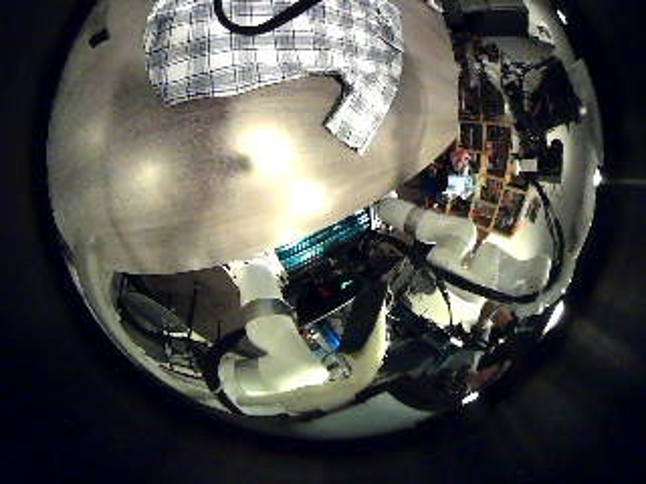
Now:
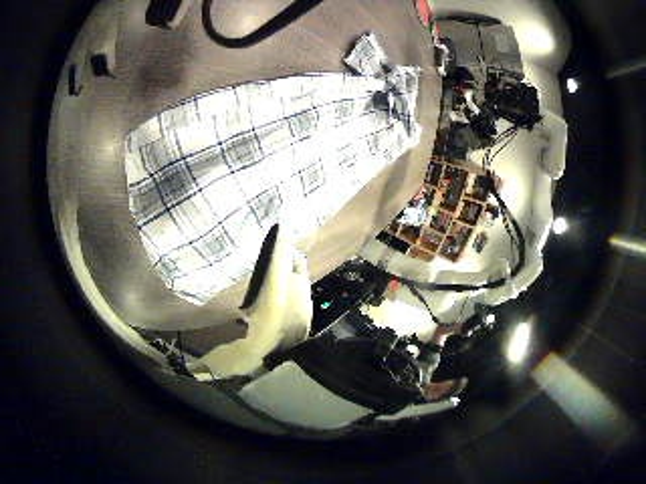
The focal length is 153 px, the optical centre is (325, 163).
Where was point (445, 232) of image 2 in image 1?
[497, 203]
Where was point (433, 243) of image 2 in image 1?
[485, 217]
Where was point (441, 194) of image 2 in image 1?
[487, 158]
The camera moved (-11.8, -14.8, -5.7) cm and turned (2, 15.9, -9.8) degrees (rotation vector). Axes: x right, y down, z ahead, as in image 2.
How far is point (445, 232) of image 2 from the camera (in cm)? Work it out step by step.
Same point in image 1: (497, 203)
Lens distortion: too large to triangulate
Estimated depth ≈ 185.3 cm
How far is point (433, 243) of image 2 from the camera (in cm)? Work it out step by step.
Same point in image 1: (485, 217)
Lens distortion: too large to triangulate
Estimated depth ≈ 215.6 cm
